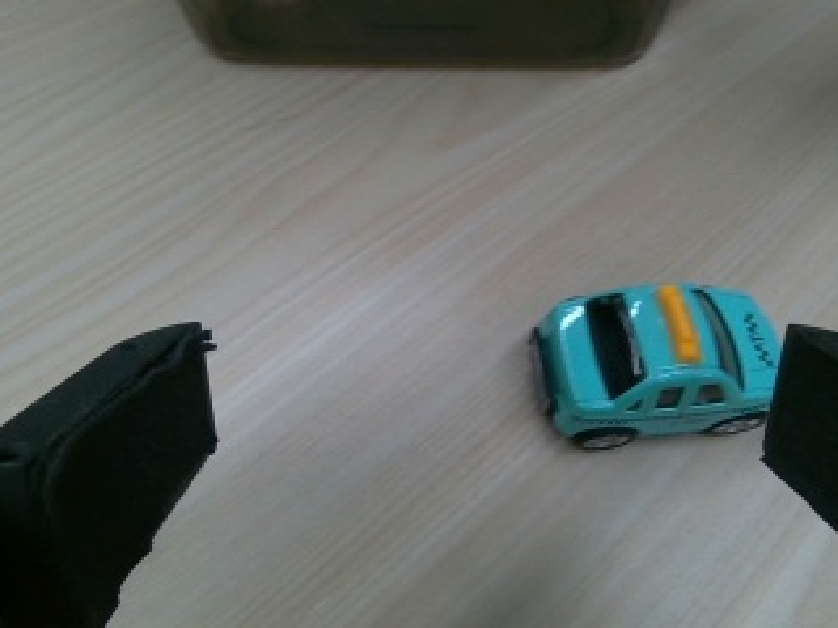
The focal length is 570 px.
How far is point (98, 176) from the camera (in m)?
0.21
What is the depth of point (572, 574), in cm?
14.0
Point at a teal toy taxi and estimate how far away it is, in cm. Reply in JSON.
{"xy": [655, 357], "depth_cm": 13.3}
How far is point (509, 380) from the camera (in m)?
0.17
